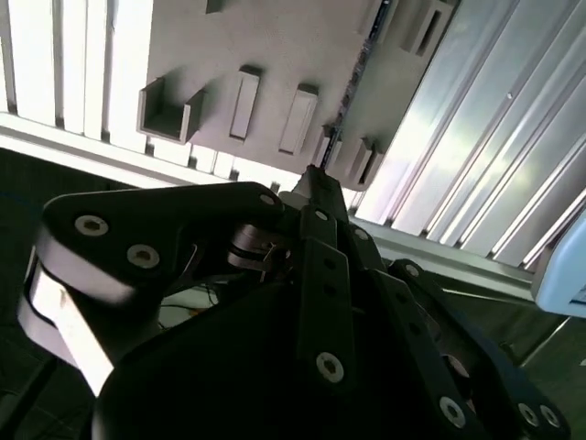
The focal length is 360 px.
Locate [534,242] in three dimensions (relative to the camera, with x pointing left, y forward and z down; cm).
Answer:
(-24.8, 36.7, 2.6)

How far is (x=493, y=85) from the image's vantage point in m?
0.29

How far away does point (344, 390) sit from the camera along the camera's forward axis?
6.4 cm

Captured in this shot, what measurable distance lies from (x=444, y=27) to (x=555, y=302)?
282 millimetres

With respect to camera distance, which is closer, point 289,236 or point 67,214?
point 67,214

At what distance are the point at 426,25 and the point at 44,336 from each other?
0.874 ft

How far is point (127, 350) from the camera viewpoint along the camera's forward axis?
0.07m

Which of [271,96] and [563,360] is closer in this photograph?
[271,96]

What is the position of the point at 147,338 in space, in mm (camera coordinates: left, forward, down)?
(29, 73, 25)

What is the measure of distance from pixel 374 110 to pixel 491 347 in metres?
0.23

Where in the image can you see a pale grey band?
(56, 315)

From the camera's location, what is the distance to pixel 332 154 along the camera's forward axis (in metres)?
0.29

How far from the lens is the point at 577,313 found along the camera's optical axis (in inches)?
14.33

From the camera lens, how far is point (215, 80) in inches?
11.31

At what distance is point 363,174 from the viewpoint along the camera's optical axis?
0.31 meters

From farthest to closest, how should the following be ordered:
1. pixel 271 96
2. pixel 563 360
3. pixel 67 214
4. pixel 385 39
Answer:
pixel 563 360, pixel 271 96, pixel 385 39, pixel 67 214

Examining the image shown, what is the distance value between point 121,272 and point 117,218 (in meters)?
0.02

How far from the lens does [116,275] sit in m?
0.07
